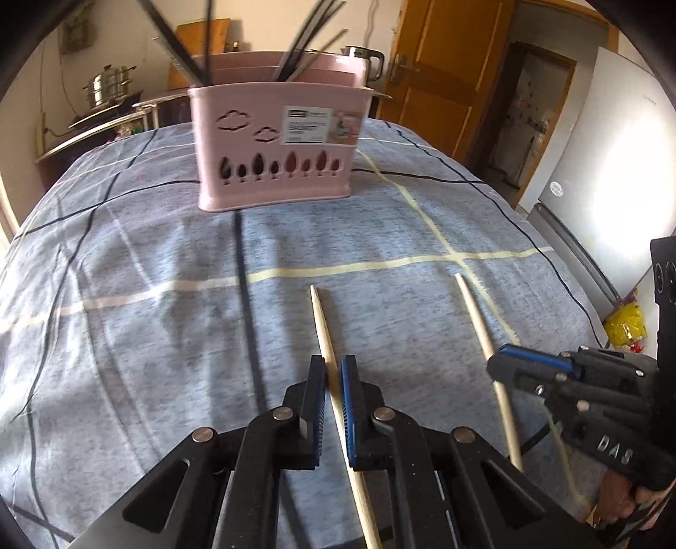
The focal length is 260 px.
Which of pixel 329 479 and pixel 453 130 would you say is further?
pixel 453 130

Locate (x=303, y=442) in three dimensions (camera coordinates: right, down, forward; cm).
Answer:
(-1.0, 4.6, 7.2)

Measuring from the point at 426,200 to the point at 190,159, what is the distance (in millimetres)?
288

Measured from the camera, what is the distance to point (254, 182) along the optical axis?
199 millimetres

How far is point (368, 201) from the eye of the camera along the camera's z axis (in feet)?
0.774

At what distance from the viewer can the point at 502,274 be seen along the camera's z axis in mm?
204

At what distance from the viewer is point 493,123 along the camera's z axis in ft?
7.013

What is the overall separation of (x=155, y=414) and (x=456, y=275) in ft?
0.720

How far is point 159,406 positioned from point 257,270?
102 mm

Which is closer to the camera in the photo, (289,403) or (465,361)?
(289,403)

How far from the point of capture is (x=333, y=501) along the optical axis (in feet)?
0.287

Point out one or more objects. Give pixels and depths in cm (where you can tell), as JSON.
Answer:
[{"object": "wooden door", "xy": [439, 76]}, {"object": "tablecloth", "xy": [126, 338], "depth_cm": 11.3}, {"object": "pink utensil basket", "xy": [270, 168], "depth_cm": 19.7}, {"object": "white fridge", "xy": [612, 168]}, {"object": "steel pot", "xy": [105, 85]}]

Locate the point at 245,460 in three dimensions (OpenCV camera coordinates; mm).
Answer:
(-24, 45, 58)

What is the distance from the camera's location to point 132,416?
0.089m

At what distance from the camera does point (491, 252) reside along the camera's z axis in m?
0.223

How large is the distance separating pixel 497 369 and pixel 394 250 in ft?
0.382

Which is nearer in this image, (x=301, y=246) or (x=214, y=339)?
(x=214, y=339)

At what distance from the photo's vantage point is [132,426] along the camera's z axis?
0.283 feet
